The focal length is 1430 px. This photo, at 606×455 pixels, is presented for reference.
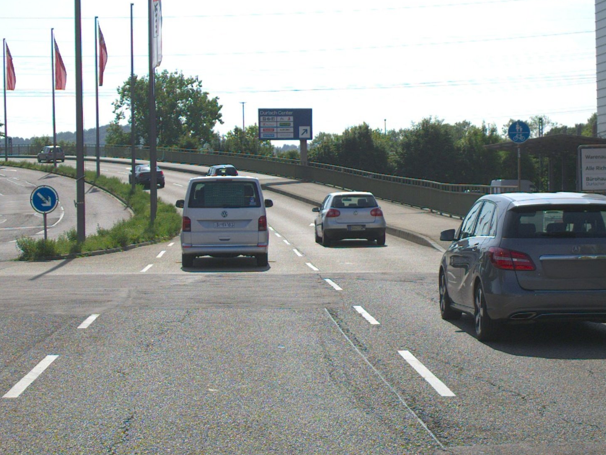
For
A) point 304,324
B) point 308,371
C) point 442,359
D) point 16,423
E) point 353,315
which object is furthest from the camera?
point 353,315

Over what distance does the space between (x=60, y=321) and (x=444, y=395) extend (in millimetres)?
7182

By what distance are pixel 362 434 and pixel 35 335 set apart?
6.88 m

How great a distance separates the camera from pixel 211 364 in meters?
12.8

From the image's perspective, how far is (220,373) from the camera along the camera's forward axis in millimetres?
12155

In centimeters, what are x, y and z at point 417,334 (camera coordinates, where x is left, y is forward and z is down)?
(-122, 1531, 113)

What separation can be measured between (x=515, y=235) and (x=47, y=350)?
4.68 metres

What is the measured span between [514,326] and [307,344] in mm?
2072

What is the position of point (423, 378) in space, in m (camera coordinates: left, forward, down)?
(-0.99, 11.85, 1.24)

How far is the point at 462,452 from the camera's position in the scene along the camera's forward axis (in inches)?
334

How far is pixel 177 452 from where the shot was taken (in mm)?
8447

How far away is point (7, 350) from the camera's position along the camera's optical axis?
13.9m

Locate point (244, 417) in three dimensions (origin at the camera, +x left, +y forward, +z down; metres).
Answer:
(0.40, 9.85, 1.29)

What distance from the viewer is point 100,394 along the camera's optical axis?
10820mm

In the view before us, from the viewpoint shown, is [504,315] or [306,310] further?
[306,310]

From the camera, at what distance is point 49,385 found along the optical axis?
11209 millimetres

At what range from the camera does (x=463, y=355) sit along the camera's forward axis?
45.1 ft

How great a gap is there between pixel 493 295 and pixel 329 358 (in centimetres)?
229

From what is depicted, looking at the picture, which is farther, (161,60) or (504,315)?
(161,60)

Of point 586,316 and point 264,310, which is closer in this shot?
point 586,316

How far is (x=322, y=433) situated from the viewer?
932cm

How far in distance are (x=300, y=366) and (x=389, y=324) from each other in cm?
378

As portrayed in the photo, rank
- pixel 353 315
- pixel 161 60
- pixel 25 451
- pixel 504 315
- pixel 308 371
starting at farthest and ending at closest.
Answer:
pixel 161 60 → pixel 353 315 → pixel 504 315 → pixel 308 371 → pixel 25 451
